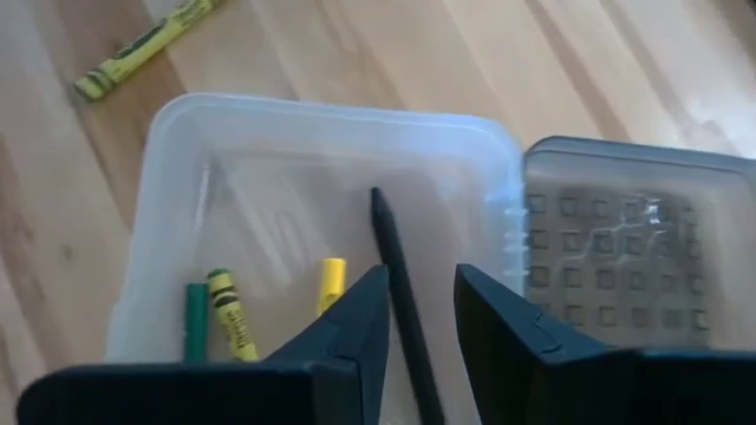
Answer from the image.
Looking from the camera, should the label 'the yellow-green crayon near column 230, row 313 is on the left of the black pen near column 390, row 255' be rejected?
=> no
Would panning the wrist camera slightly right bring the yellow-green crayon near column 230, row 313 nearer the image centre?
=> no
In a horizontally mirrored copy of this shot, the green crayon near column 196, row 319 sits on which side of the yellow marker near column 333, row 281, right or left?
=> right
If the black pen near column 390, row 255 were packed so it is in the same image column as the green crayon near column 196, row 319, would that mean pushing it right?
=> no
